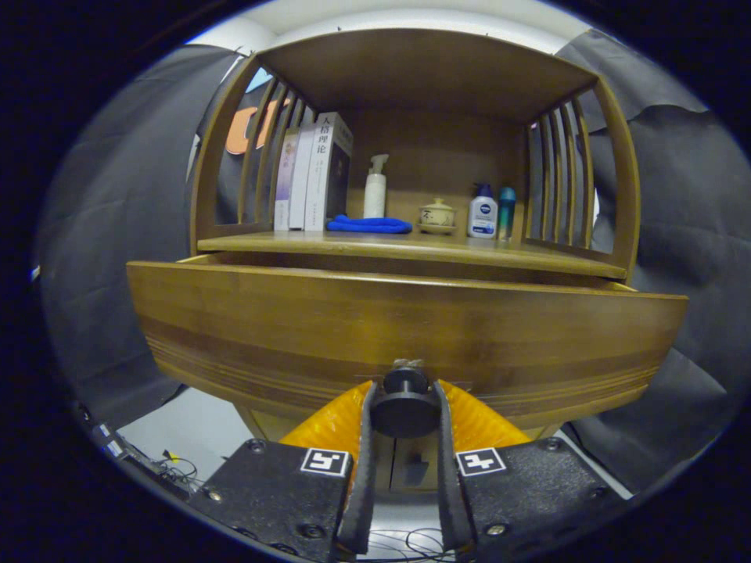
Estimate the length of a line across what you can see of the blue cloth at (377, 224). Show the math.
Real size ≈ 14.0 cm
Edges: (330, 222), (411, 227)
Size in the image = √((411 - 330)² + (227 - 222)²) = 81 px
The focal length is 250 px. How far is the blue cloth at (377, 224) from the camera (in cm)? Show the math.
Distance = focal length · real size / size in the image = 250 · 14.0 / 81 = 43.2 cm
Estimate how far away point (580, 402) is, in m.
0.147
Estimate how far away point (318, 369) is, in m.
0.139
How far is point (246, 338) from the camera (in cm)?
13.4
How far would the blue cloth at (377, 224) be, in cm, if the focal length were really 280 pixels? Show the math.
Distance = focal length · real size / size in the image = 280 · 14.0 / 81 = 48.4 cm
